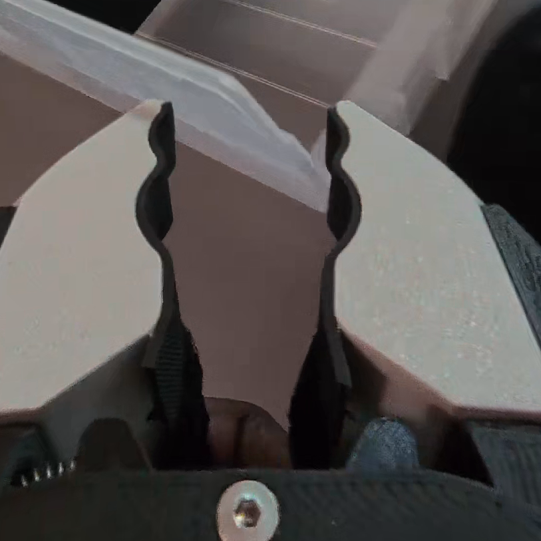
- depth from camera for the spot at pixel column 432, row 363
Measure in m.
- About 0.072m from the camera.
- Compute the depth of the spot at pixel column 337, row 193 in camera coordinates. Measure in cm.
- About 10.1cm.
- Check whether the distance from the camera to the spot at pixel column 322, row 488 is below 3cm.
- Nope.
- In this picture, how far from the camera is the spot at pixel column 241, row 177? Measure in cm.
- Its depth is about 21.4cm.
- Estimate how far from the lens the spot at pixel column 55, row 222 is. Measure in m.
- I'd say 0.089m.
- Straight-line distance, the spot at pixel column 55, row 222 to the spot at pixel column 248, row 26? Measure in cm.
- Best guess: 18.2cm.
